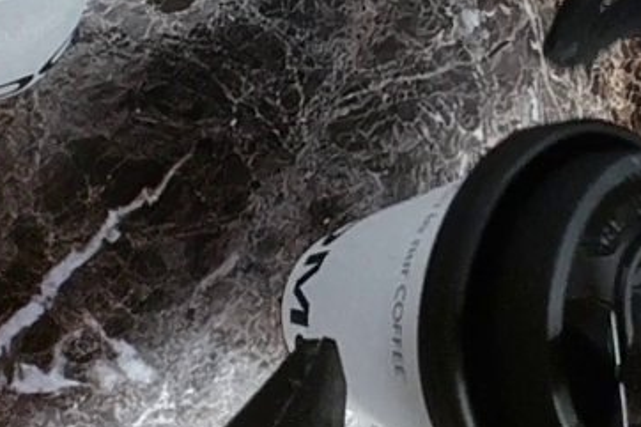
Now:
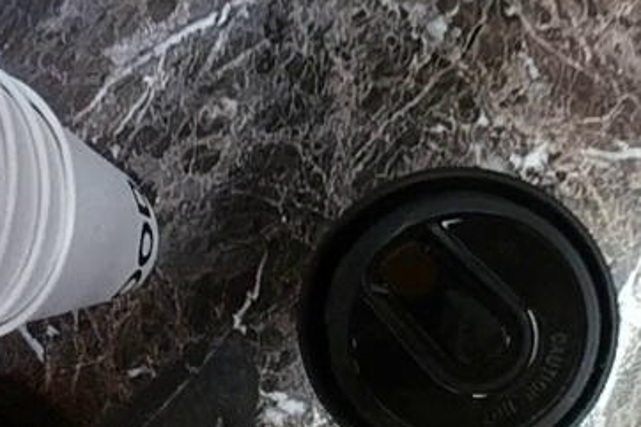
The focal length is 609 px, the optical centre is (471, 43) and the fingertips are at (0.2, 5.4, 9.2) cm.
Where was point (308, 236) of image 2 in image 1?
[254, 159]
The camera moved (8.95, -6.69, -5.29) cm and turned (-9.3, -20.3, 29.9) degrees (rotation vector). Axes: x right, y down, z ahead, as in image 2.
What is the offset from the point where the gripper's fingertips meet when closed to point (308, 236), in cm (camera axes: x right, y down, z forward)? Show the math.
Same point in image 1: (254, 159)
Lens distortion: significant, but it mostly cancels in the depth
Without the rotation = (254, 159) rotated by (9.3, 20.3, -29.9) degrees = (527, 92)
Parallax in x = 527 − 308 = 219 px
Pixels from centre = 527 − 471 = 56 px
Depth = (focal length × move right − pixels from centre × move ahead) ÷ parallax = (609 × 8.95 − 56 × (-5.29)) ÷ 219 = (5450.55 − (-296.24)) ÷ 219 = 5746.79 ÷ 219 = 26.2 cm
Right of the camera ≈ -7.5 cm
Down from the camera ≈ 8.8 cm
Offset = (right, down, depth) − fingertips = (-7.5, 8.8, 26.2) − (0.2, 5.4, 9.2) = (-7.7, 3.4, 17.0) cm
Would the fingertips close on that exact spot? no
